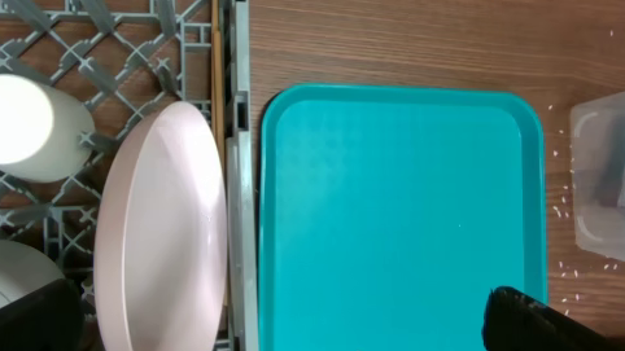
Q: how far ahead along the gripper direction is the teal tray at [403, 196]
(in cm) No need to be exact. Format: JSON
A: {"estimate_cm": 30}
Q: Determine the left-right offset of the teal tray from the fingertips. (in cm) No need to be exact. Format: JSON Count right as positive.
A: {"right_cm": 12}
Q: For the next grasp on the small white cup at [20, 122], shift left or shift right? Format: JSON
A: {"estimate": "left"}
